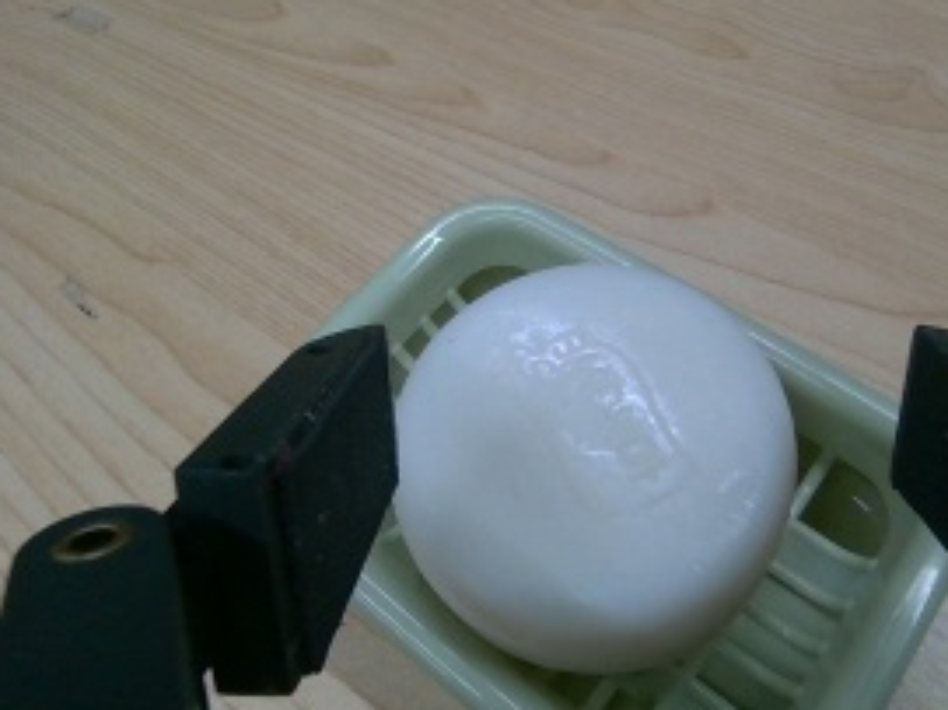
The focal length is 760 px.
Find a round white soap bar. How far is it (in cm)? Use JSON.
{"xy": [592, 501], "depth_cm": 11.0}
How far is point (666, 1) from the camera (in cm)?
24.7
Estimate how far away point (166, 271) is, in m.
0.205
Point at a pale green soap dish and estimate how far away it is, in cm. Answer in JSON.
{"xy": [771, 701], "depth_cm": 12.7}
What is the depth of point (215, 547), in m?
0.066
